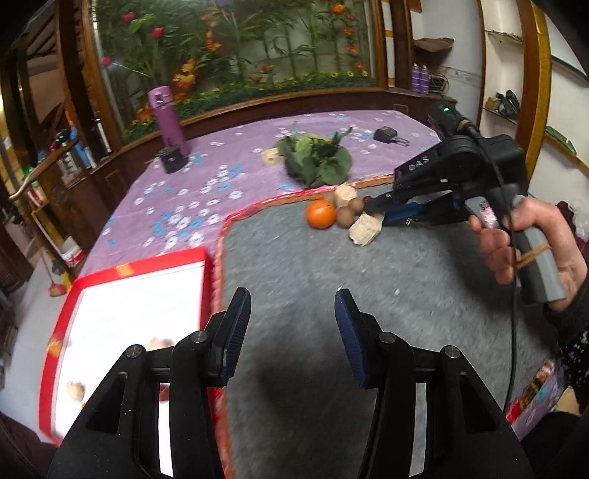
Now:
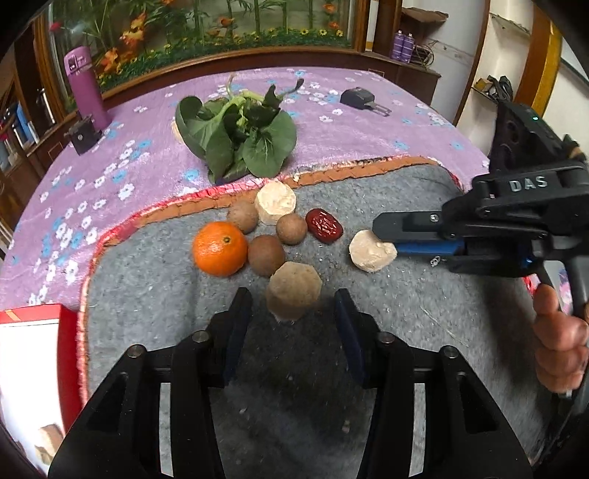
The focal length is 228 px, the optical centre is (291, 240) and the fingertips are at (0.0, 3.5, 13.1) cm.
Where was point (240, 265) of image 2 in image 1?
[331, 222]
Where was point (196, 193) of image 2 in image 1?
[297, 192]
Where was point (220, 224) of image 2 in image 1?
[321, 199]
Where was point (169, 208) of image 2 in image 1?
[281, 199]
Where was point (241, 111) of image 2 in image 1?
[314, 147]
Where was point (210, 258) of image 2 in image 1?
[318, 215]
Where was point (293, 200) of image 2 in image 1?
[355, 193]
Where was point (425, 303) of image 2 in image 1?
[432, 242]
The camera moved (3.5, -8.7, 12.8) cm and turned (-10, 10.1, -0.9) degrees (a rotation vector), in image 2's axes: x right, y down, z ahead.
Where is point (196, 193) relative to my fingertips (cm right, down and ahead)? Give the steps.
Same point in image 1: (297, 192)
Lens distortion: too large to triangulate
Depth: about 18.4 cm
Right of the camera: about -8.3 cm
Down from the camera: about -4.2 cm
Offset = (right, down, depth) - fingertips = (-8.3, -4.2, 18.4) - (0.0, 3.5, 13.1) = (-8.3, -7.7, 5.3) cm
Between the fingers? no
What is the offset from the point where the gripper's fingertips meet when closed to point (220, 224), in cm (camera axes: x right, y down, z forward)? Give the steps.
Same point in image 1: (321, 199)
Lens distortion: small
With the camera's turn undone = (321, 199) rotated by (10, -10.1, 0.9) degrees = (282, 157)
Parallax in y = 157 - 224 = -67 px
Pixels from centre = 157 - 240 = -83 px
Depth = (focal length * move down - pixels from centre * move ahead) / parallax = (228 * (-8.7) - (-83) * 12.8) / (-67) = (-1983.6 - (-1062.4)) / (-67) = -921.2 / (-67) = 13.7 cm
Right of the camera = (x - centre x) * depth / focal length = (220 - 291) * 13.7 / 228 = -4.3 cm
Down from the camera = (y - centre y) * depth / focal length = (224 - 240) * 13.7 / 228 = -1.0 cm
Offset = (right, down, depth) - fingertips = (-4.3, -1.0, 13.7) - (0.0, 3.5, 13.1) = (-4.3, -4.5, 0.6) cm
Between the fingers? no
